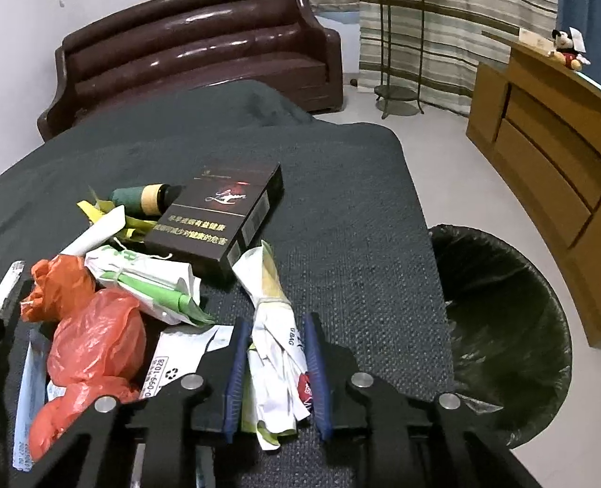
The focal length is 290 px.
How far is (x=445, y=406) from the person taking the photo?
64mm

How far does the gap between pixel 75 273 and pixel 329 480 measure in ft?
0.532

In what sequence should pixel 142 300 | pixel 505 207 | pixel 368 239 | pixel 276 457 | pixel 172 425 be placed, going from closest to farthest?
1. pixel 172 425
2. pixel 276 457
3. pixel 142 300
4. pixel 368 239
5. pixel 505 207

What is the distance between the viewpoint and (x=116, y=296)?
0.366ft

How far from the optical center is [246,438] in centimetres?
9.4

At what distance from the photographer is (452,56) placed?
1384 mm

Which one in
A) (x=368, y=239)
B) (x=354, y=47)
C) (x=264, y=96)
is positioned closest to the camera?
(x=368, y=239)

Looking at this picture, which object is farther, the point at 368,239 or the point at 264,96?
the point at 264,96

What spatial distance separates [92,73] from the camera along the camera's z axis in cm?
136.7

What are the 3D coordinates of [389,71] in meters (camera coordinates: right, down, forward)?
(0.584, -1.097, 1.552)

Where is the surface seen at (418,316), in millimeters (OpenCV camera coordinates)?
(57, 34, 128)

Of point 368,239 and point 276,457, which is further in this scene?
point 368,239

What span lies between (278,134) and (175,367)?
221 mm

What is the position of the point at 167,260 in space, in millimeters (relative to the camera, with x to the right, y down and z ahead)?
(-72, 8, 146)

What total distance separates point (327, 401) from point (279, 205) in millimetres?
137

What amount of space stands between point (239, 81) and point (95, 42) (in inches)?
73.84

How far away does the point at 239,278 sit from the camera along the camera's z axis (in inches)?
5.35

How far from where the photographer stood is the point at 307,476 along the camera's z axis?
0.275ft

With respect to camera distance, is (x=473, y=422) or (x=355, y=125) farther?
(x=355, y=125)

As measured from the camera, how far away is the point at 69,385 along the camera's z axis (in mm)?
75

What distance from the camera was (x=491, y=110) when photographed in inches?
43.20

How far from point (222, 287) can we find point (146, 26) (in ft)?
7.135

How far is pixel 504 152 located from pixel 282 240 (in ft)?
4.669
